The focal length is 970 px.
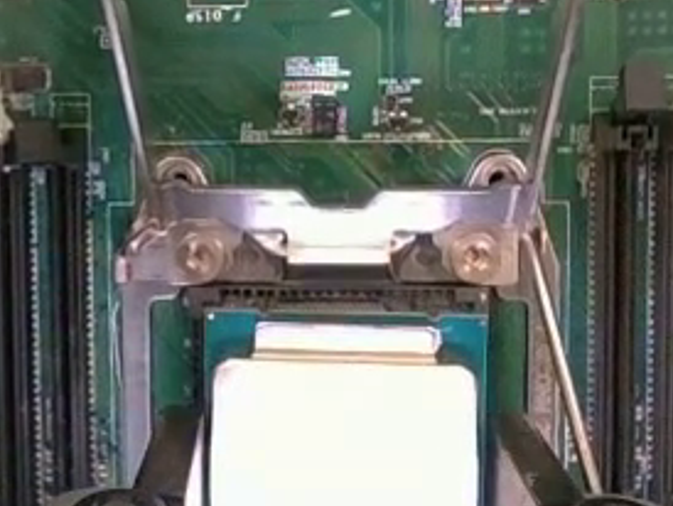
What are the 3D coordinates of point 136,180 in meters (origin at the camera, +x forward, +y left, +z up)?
(0.170, 0.036, 0.013)

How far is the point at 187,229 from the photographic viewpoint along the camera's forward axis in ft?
0.544

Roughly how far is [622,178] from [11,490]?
0.122 meters

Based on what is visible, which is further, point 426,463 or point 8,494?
point 8,494

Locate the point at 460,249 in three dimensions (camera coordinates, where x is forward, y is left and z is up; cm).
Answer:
(16.5, -2.1, 0.1)

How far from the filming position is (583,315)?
0.171 m

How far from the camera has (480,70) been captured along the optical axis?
6.61 inches

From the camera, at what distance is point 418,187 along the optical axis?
0.170 m

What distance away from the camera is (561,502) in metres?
0.122

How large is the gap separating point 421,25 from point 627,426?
0.254 ft

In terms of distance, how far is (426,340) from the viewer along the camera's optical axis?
0.159 meters

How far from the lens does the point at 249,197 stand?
6.51 inches

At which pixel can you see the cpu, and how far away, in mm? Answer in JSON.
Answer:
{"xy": [345, 482], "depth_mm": 151}

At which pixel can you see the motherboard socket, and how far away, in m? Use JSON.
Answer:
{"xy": [340, 271], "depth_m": 0.167}

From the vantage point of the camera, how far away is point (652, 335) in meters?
0.171

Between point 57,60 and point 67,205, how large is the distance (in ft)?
0.085

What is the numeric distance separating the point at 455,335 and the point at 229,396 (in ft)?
0.124

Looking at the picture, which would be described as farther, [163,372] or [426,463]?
[163,372]
